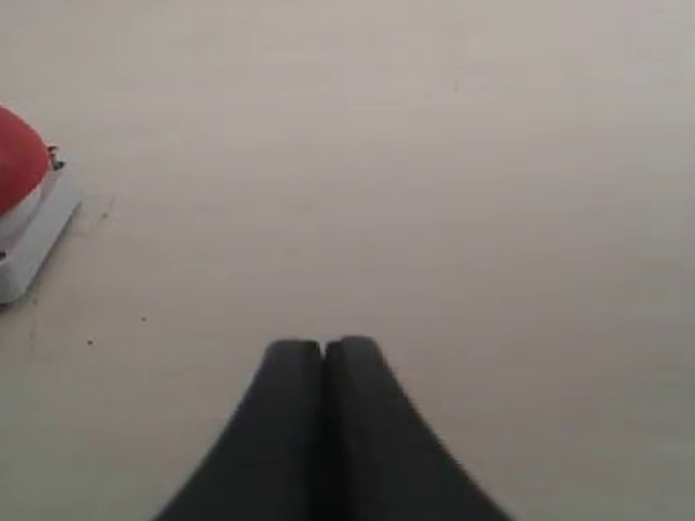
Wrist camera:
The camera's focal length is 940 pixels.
Where along the depth axis is the spot at pixel column 635, row 305, counting from the camera? Answer in centimeters. Return JSON.
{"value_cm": 38.6}
Which would the camera see as farther away: the spot at pixel column 273, row 35 or the spot at pixel column 577, row 259? Return JSON.
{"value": "spot at pixel column 273, row 35"}
which of the spot at pixel column 240, row 280 and the spot at pixel column 353, row 48 does the camera see from farther away
Return JSON.
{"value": "spot at pixel column 353, row 48"}
Could you estimate how far the spot at pixel column 530, row 265 is from the camera? Answer in centimeters. Return JSON.
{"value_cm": 40.8}
